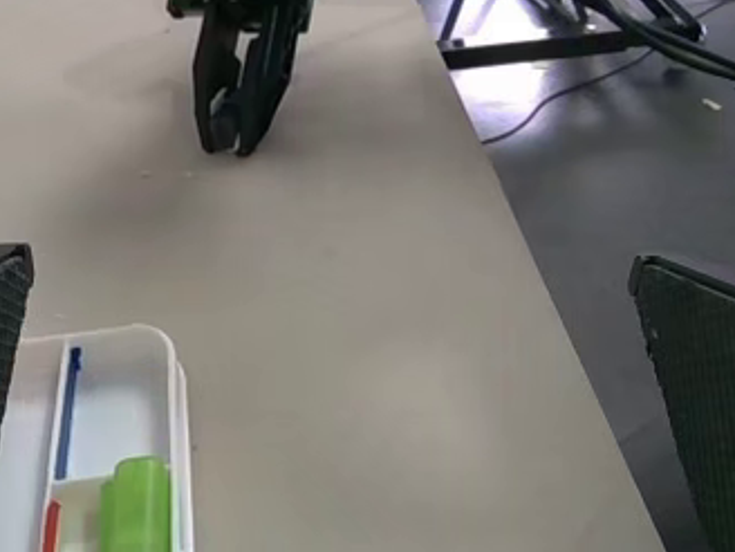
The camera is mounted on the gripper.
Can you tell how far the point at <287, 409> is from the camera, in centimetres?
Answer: The camera sees the point at <287, 409> at a depth of 28.9 centimetres.
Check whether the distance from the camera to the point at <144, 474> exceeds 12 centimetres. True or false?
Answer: True.
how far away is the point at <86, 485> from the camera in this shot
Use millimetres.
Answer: Relative to the camera, the point at <86, 485> sits at a depth of 254 millimetres.
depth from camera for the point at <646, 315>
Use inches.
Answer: In this image, the depth of the point at <646, 315> is roughly 4.2 inches.
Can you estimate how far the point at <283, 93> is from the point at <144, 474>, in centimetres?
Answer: Straight-line distance, the point at <144, 474> to the point at <283, 93>: 21.0 centimetres.
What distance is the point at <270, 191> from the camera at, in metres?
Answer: Looking through the camera, the point at <270, 191> is about 0.373 metres away.
